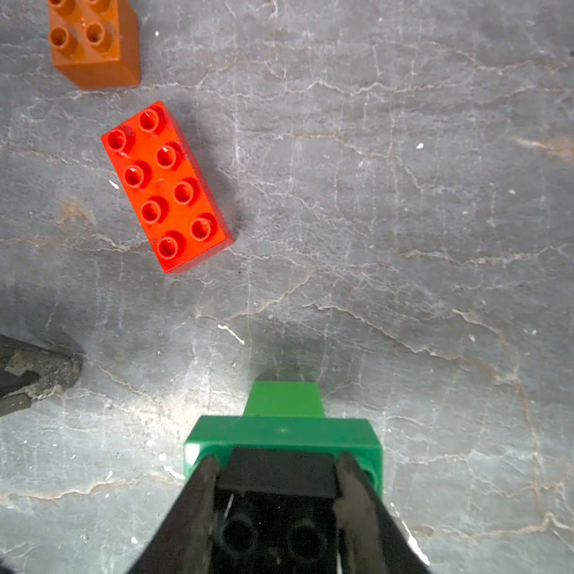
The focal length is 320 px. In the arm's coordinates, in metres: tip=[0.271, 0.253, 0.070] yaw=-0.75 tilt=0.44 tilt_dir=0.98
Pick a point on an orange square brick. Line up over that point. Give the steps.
Orange square brick: at (94, 27)
Where the gripper would land: (280, 469)
Error right in the picture ≈ -0.084 m
Error up in the picture ≈ 0.154 m
Picture right, in the arm's axes = (cos(yaw), sin(yaw)) = (cos(-0.75), sin(-0.75)) = (0.732, -0.682)
Picture up, in the arm's axes = (-sin(yaw), cos(yaw)) = (0.682, 0.732)
Move = error right × picture right + error up × picture up = -0.084 × (0.732, -0.682) + 0.154 × (0.682, 0.732) = (0.044, 0.170) m
Target = tip + move = (0.271, 0.253) + (0.044, 0.170) = (0.315, 0.423) m
Length of the move = √(0.044² + 0.170²) = 0.176 m
Lined up to begin with (within 0.02 m)? 0.176 ≥ 0.02, so no
